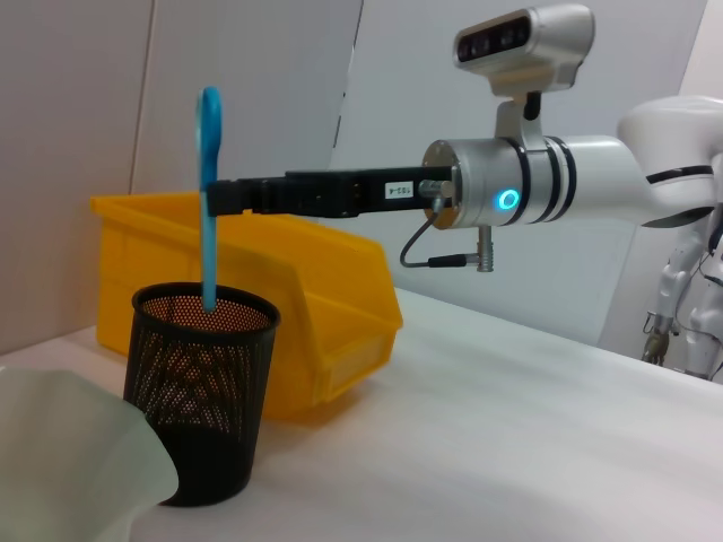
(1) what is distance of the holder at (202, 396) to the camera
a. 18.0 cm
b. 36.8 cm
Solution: b.
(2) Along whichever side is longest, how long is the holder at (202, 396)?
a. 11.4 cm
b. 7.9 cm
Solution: a.
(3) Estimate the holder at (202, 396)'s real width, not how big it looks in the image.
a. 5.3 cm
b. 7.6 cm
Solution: b.
